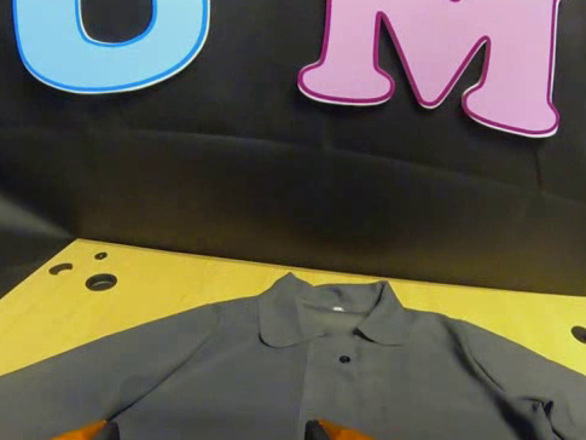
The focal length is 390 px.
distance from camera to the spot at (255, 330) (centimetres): 49
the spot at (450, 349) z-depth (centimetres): 47
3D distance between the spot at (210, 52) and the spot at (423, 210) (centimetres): 38
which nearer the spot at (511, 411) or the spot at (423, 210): spot at (511, 411)
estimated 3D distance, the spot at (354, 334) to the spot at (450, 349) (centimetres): 14
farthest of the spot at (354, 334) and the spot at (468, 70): spot at (354, 334)
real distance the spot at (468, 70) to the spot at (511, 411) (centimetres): 46
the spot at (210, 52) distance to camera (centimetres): 43
